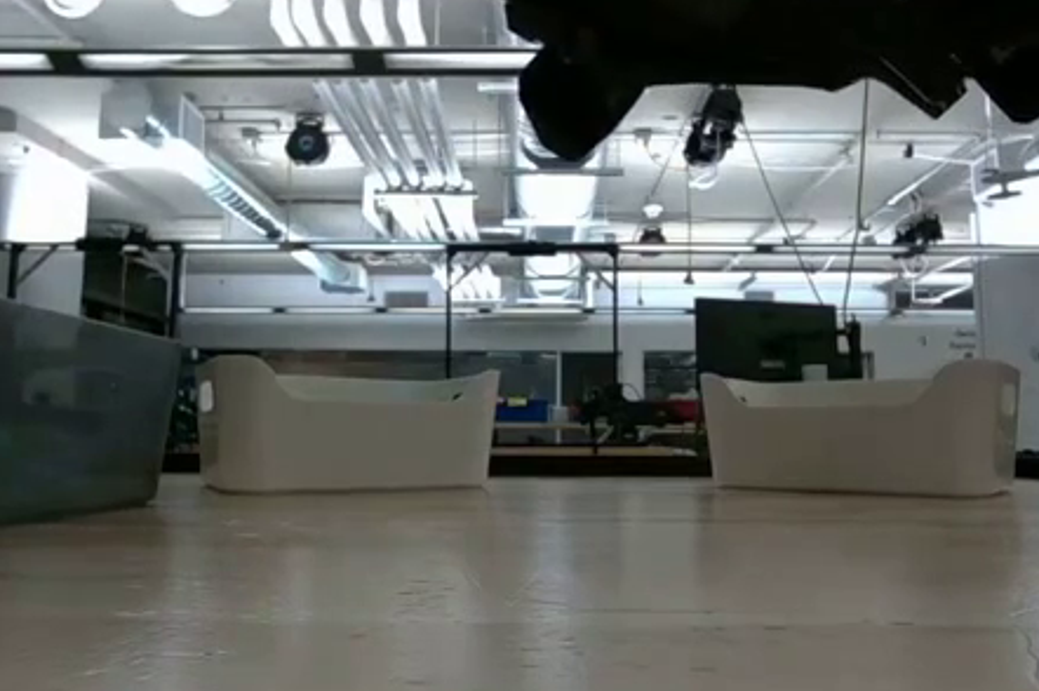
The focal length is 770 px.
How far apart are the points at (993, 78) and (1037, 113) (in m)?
0.027
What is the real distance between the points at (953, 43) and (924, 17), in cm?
1.8
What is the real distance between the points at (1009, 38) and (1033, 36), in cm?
0.9
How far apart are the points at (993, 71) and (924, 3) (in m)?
0.115
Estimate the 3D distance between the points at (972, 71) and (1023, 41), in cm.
8.4
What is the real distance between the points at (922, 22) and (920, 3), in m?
0.006
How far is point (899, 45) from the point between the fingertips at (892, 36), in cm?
0.4
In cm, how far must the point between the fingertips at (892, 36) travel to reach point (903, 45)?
0.5
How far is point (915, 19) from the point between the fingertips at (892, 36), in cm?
0.9
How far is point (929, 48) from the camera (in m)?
0.255
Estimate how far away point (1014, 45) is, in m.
0.261
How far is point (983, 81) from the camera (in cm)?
33.4
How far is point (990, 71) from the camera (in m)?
0.332
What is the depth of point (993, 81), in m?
0.331
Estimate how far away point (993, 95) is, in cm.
33.3
